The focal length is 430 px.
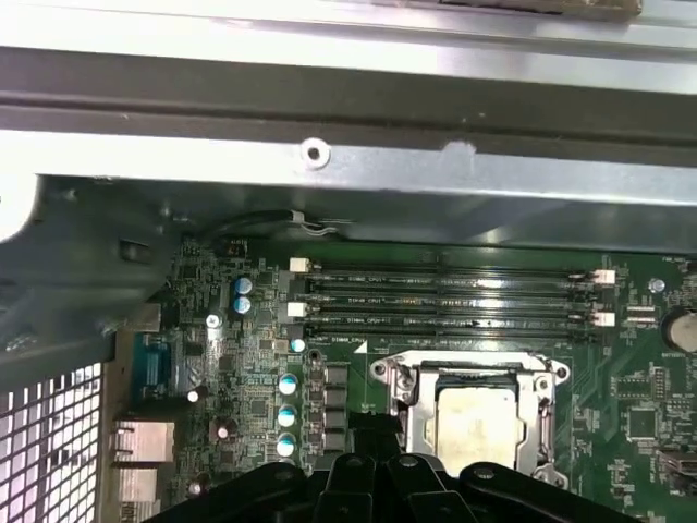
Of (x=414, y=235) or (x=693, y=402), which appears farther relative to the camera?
(x=693, y=402)

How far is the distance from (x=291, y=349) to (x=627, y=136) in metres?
0.173

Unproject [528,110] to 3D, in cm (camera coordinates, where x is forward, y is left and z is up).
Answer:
(6.9, -2.9, 2.5)

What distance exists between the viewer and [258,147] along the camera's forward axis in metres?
0.067

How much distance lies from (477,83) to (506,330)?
175mm

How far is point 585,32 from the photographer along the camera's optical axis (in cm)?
25.4

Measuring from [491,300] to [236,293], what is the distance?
128 millimetres

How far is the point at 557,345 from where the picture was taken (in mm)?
223

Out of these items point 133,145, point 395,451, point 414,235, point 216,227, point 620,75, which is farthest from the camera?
point 620,75

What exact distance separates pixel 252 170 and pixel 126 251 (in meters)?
0.080

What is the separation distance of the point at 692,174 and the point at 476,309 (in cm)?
15.3

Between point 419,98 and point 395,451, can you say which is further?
point 395,451

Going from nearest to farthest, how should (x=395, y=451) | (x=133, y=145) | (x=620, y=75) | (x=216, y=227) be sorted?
1. (x=133, y=145)
2. (x=395, y=451)
3. (x=216, y=227)
4. (x=620, y=75)

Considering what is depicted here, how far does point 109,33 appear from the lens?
9.06 inches

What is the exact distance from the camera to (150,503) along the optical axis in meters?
0.191

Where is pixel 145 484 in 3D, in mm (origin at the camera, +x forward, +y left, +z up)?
(180, 85, -91)

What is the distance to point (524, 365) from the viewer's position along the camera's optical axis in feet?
0.717

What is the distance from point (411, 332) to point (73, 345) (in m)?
0.145

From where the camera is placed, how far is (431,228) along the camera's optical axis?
0.180 m

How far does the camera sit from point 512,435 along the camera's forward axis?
0.212m

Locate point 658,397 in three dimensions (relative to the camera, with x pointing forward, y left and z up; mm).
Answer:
(226, -165, -69)

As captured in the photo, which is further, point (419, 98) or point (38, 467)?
point (38, 467)

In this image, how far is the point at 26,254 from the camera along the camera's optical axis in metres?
0.085
